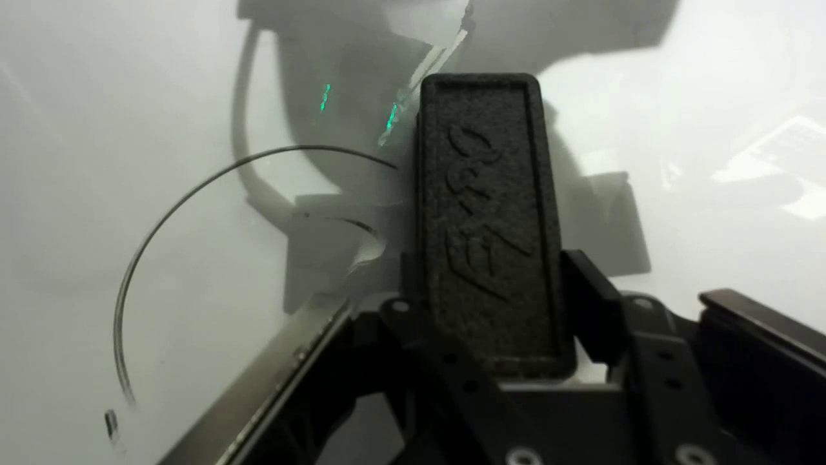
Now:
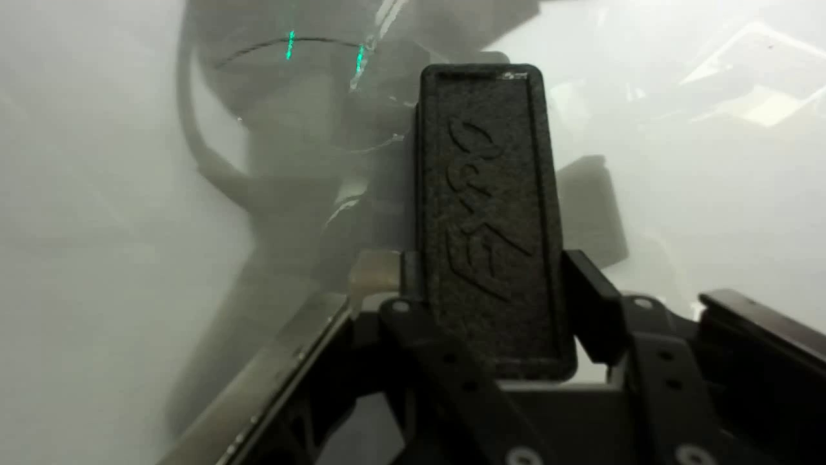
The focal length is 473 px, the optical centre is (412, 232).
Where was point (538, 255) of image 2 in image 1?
moved
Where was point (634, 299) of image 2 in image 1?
on the gripper
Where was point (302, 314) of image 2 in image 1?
on the gripper
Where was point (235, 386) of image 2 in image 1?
on the gripper
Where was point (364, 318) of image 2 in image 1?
on the gripper
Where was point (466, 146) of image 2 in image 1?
moved
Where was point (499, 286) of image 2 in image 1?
moved
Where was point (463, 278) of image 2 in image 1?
moved
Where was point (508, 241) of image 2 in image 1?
moved
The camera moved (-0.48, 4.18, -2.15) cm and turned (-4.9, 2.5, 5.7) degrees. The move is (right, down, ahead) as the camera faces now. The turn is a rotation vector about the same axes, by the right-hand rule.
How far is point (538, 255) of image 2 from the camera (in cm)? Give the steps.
Match in image 1: it moved, so can't triangulate
Estimated depth ≈ 15.9 cm
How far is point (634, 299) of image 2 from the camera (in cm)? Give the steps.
Match in image 1: it moves with the camera, so can't triangulate
Estimated depth ≈ 12.7 cm
